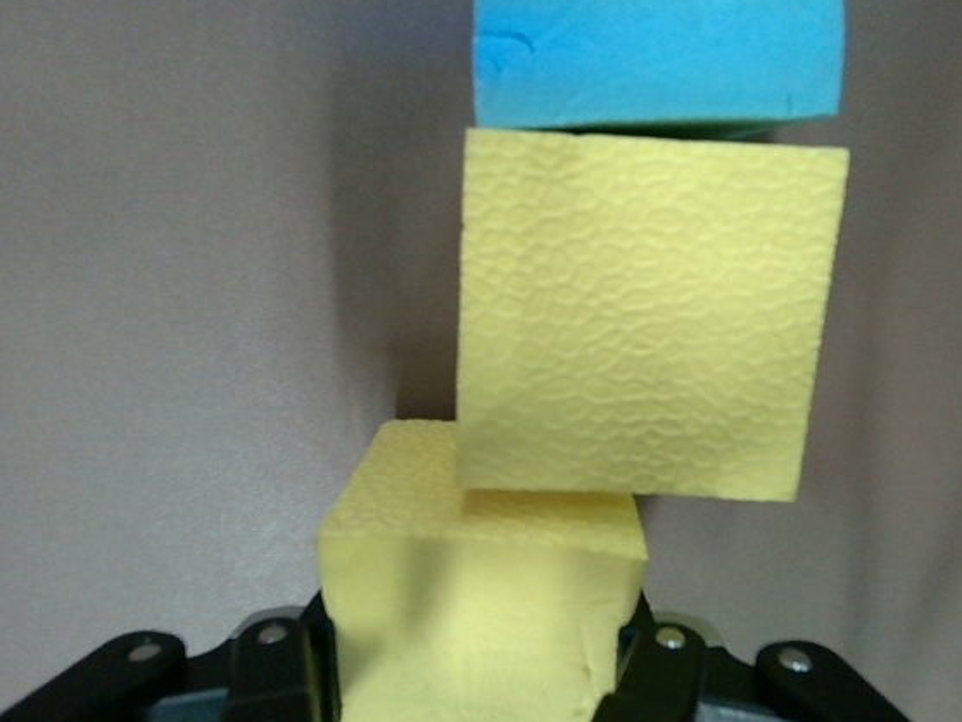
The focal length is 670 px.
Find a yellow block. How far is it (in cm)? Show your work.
Position in the image: (481, 612)
Endpoints: (322, 585), (641, 585)
Span in pixels = 641 - 322 = 319 px
Real span ≈ 5.8 cm
Depth = focal length · real span / span in pixels = 670 · 5.8 / 319 = 12.2 cm
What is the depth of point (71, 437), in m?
0.17
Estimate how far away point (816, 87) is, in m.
0.11
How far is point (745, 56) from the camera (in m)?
0.10
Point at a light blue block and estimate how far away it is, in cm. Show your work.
Position in the image: (655, 18)
Endpoints: (474, 31), (843, 31)
Span in pixels = 843 - 474 = 369 px
Real span ≈ 5.8 cm
Depth = focal length · real span / span in pixels = 670 · 5.8 / 369 = 10.5 cm
